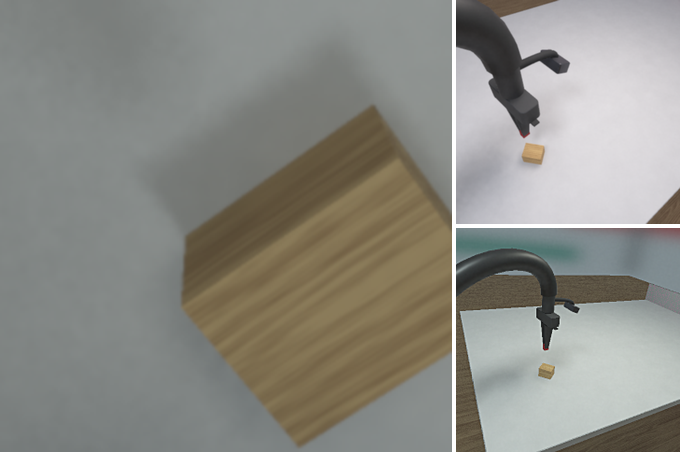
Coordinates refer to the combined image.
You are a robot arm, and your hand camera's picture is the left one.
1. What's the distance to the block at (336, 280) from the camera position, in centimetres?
Roughly 23 centimetres from the viewpoint.
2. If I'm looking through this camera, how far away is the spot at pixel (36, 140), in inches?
The camera is 10 inches from the spot at pixel (36, 140).
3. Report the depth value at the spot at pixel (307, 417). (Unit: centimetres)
Close to 24 centimetres.
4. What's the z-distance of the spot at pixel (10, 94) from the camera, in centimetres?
I'd estimate 26 centimetres.
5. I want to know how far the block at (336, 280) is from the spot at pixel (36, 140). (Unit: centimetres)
8 centimetres
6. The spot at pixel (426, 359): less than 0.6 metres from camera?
yes
